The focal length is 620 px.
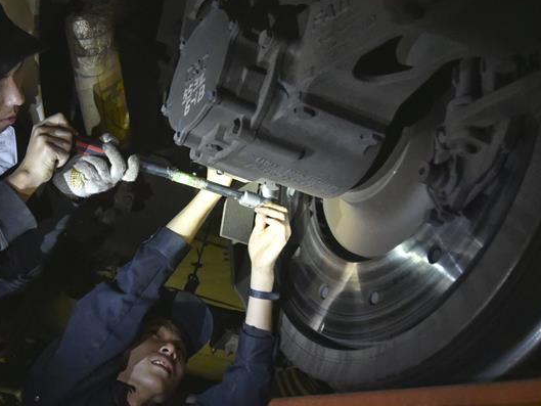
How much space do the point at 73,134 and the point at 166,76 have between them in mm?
360

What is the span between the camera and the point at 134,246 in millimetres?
1851

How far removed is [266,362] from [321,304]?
0.61 feet

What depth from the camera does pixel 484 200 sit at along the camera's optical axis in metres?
0.88

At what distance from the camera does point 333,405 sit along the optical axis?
3.16 feet

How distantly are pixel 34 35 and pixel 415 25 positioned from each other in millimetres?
774

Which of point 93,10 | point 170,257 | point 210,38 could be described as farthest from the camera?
point 170,257

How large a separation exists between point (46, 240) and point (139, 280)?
24 centimetres

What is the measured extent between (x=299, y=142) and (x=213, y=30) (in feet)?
0.76

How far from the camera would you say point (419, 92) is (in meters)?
1.10

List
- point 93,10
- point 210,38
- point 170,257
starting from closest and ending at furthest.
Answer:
point 210,38 → point 93,10 → point 170,257

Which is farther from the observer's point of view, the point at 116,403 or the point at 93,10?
the point at 116,403

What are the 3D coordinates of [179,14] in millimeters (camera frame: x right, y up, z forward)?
(-205, 424, 1358)

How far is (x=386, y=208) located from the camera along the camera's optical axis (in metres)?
1.13

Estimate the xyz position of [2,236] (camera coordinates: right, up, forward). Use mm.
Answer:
(-489, -62, 1083)

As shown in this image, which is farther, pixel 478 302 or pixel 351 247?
pixel 351 247

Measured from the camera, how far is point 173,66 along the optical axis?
1405 mm

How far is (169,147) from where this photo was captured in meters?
1.58

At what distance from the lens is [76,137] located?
3.89 feet

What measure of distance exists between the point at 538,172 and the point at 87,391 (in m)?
1.04

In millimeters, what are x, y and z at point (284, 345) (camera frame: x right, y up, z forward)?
(27, -290, 1281)

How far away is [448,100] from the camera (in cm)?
106

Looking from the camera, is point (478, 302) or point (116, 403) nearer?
point (478, 302)
